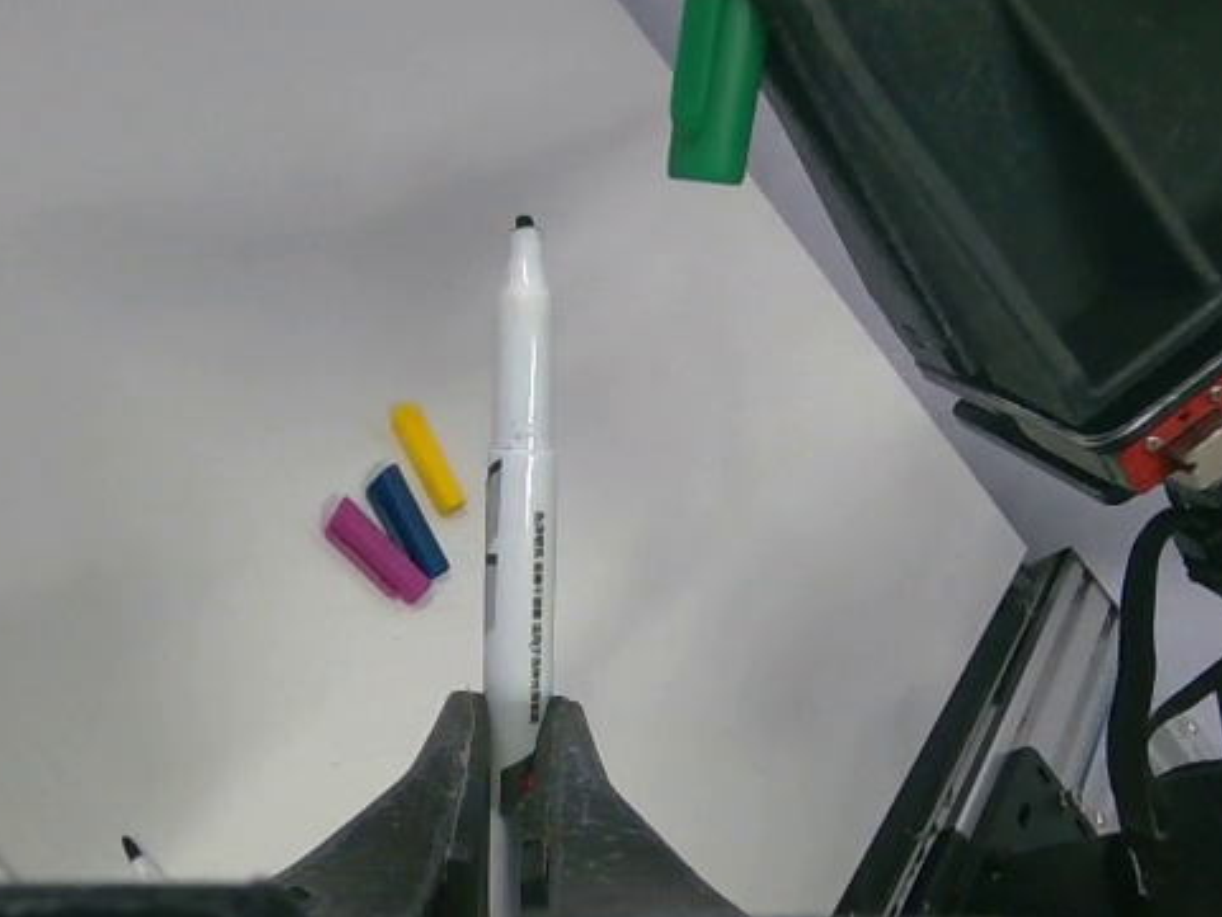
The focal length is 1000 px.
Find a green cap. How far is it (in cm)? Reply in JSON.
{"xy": [712, 85], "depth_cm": 12.7}
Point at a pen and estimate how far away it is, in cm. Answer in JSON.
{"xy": [522, 483], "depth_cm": 13.4}
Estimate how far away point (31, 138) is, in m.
0.322
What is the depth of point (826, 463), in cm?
52.4
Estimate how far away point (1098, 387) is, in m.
0.131
